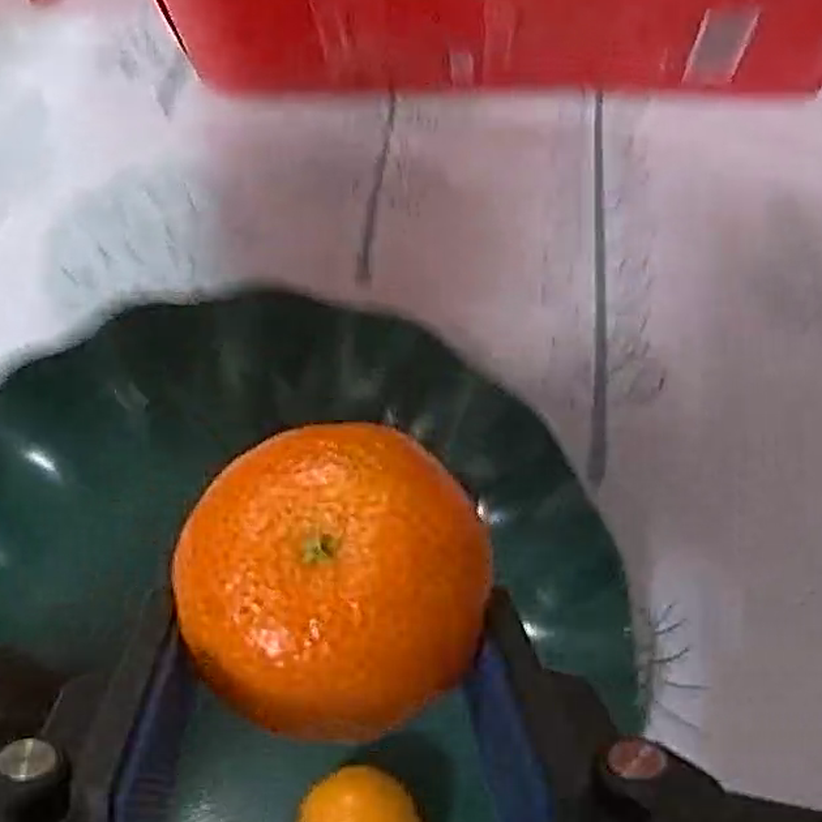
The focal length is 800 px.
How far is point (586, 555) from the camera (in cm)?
21.1
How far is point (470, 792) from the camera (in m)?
0.204
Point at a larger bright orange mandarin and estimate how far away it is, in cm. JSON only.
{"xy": [335, 559], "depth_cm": 10.2}
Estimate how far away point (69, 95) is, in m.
0.340
